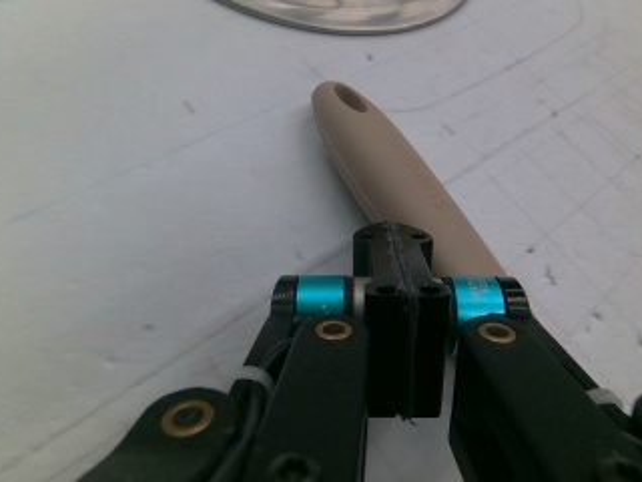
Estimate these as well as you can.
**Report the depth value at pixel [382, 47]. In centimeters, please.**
I'd estimate 15.6 centimeters.

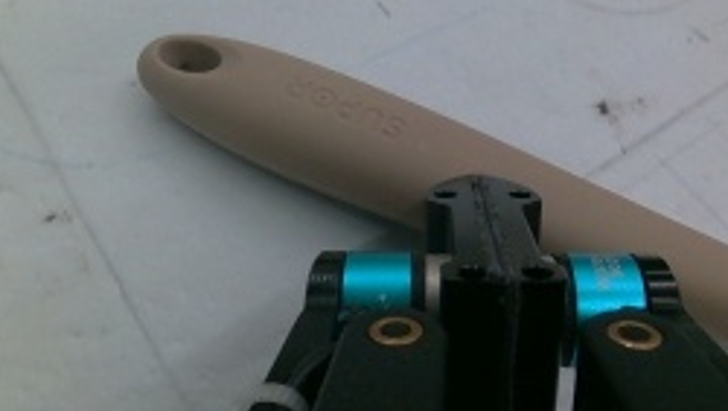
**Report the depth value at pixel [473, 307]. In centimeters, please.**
I'd estimate 7.3 centimeters.

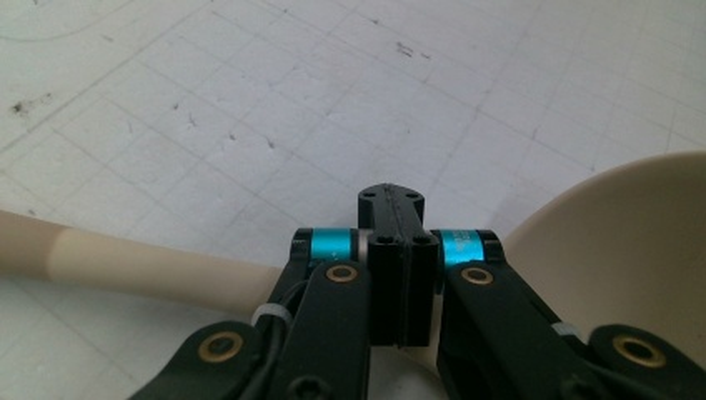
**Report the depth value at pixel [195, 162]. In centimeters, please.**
I'd estimate 12.2 centimeters.

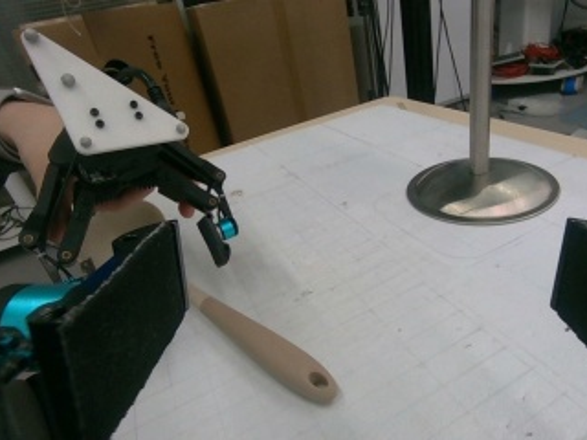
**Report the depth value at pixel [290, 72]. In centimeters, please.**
I'd estimate 202.7 centimeters.

